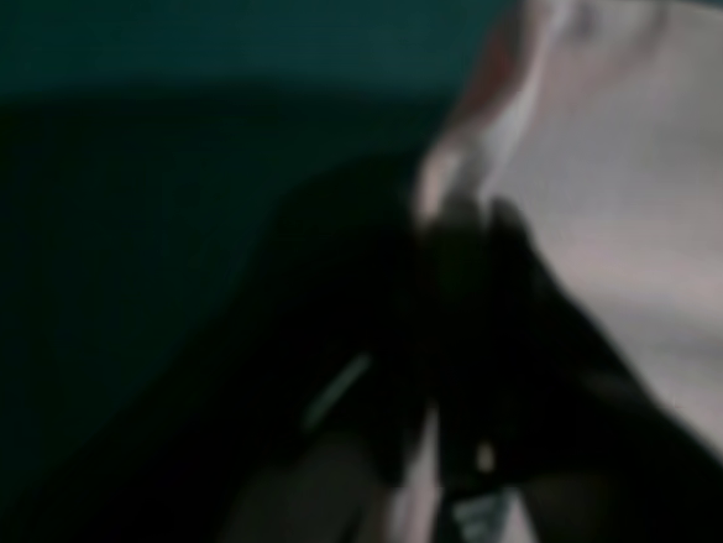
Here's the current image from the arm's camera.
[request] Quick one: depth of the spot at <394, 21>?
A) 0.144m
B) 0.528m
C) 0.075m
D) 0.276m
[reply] A
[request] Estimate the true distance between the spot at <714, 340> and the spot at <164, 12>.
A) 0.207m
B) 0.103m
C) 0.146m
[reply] C
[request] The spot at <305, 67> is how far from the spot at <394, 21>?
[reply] 0.022m.
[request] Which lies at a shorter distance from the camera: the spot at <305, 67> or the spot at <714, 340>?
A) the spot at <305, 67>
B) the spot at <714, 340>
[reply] A
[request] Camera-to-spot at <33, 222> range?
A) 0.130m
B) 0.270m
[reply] A
